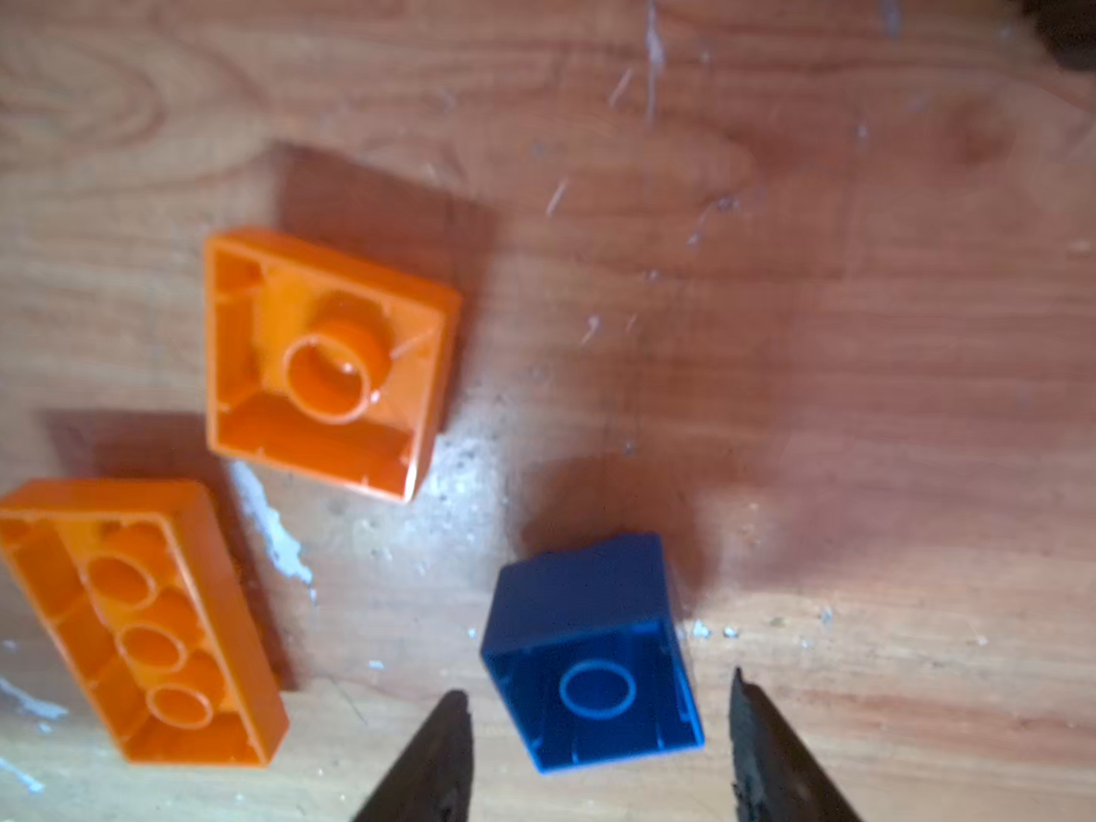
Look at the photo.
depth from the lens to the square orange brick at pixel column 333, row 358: 3.2 inches
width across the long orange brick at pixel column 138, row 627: 1.5 inches
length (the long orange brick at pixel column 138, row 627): 2.6 inches
